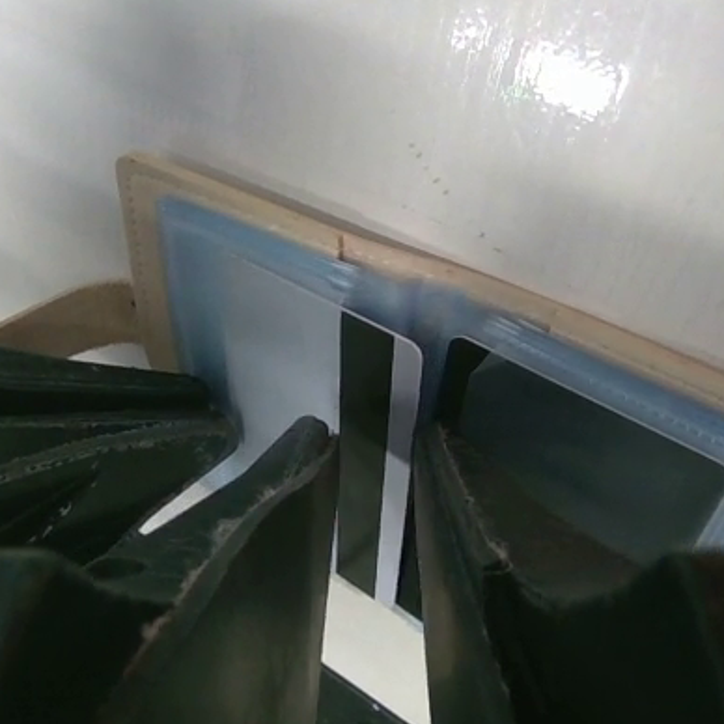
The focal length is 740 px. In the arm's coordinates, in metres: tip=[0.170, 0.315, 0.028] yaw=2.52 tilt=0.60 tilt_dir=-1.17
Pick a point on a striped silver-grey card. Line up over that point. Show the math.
Striped silver-grey card: pixel (402, 400)
Spot straight below the gripper: (398, 407)
Error right in the image ~ 0.001 m
Error up in the image ~ 0.002 m
Image right, in the arm's axes = (cos(yaw), sin(yaw)) = (cos(2.52), sin(2.52)) = (-0.813, 0.582)
Image up, in the arm's axes = (-sin(yaw), cos(yaw)) = (-0.582, -0.813)
Move = error right * image right + error up * image up = 0.001 * (-0.813, 0.582) + 0.002 * (-0.582, -0.813) = (-0.002, -0.001) m
Target = tip + move = (0.170, 0.315) + (-0.002, -0.001) = (0.168, 0.314) m
Length of the move = sqrt((-0.002)**2 + (-0.001)**2) = 0.002 m
Already lined up (within 0.02 m)? 0.002 < 0.02, so yes
